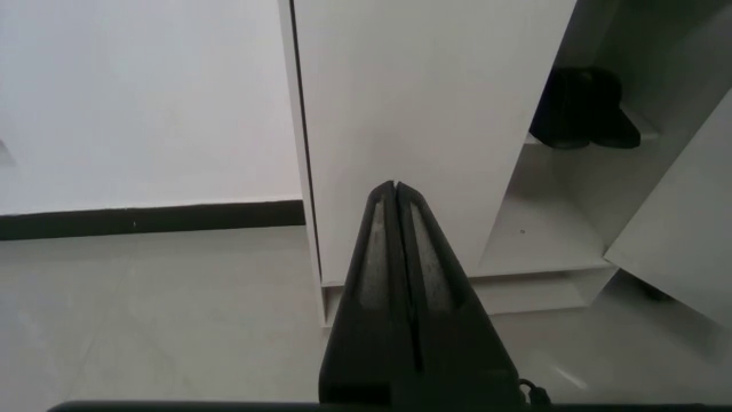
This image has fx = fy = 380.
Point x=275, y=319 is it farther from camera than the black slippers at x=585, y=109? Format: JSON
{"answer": true}
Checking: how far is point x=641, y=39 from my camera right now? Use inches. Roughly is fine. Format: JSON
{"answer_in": 23}
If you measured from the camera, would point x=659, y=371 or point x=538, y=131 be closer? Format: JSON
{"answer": "point x=538, y=131"}
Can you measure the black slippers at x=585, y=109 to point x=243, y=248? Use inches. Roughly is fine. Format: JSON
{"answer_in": 28}
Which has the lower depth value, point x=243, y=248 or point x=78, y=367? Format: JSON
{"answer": "point x=78, y=367"}
